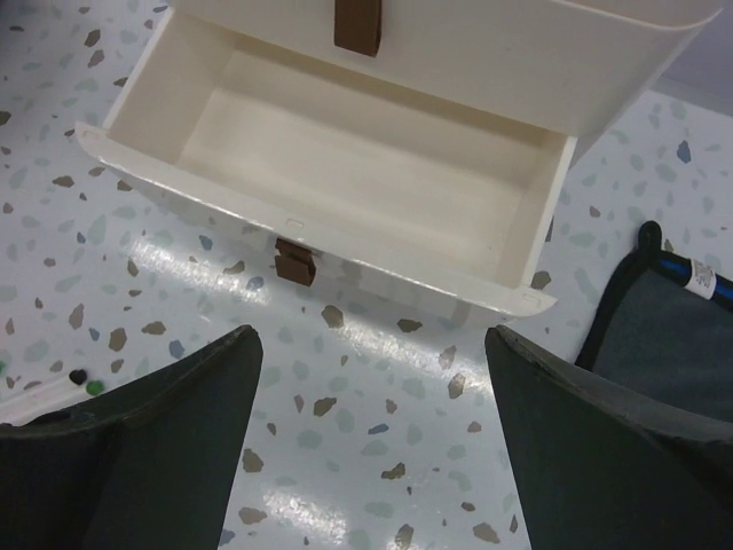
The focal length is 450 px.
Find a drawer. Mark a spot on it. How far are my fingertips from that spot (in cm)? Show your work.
Where the fingertips would meet: pixel (371, 336), depth ≈ 14.9 cm
Drawer: pixel (431, 191), depth ≈ 29.9 cm
Ahead = object depth - fingertip depth = 29.9 - 14.9 = 15.0 cm
Right of the fingertips ≈ 3.8 cm
Down from the fingertips ≈ -7.8 cm
Distance = √(ahead² + right² + down²) = √(15.0² + 3.8² + (-7.8)²) = 17.3 cm
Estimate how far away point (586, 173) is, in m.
0.40
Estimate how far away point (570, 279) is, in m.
0.38
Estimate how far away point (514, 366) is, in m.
0.12
